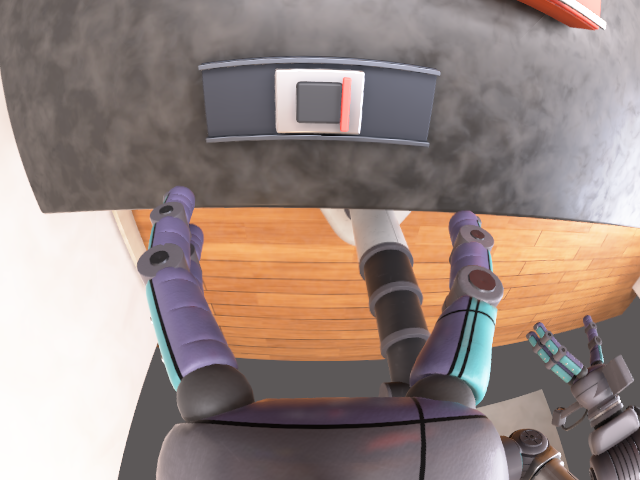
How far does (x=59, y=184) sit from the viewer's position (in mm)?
331

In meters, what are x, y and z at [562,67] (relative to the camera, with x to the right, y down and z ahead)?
(0.327, -0.233, 0.235)

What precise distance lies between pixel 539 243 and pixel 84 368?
266.7cm

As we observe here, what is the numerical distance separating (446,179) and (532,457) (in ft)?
1.601

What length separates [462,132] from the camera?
0.308 m

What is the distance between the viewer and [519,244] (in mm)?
1507

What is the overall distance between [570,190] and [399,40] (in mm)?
381

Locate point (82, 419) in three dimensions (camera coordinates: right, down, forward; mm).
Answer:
(-1078, 815, 788)

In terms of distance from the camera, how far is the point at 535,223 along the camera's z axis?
1408 mm

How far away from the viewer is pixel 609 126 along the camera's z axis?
0.271 meters

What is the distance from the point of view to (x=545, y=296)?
186.3 cm

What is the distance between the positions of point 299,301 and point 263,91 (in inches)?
62.46

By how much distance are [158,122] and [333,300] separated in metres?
1.583

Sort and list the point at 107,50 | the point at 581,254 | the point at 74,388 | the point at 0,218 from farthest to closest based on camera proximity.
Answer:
the point at 581,254, the point at 74,388, the point at 0,218, the point at 107,50

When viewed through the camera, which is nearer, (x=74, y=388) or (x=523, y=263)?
(x=74, y=388)

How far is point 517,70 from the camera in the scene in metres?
0.251

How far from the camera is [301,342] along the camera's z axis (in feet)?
6.761

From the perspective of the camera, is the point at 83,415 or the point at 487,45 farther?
the point at 83,415

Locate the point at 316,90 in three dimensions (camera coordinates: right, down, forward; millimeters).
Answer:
(-3, -145, 252)

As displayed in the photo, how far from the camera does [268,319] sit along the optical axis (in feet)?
6.170

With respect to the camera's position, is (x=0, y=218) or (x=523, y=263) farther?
(x=523, y=263)

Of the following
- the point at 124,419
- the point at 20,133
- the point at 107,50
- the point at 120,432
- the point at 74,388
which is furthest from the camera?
the point at 124,419

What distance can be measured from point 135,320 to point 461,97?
1799 mm
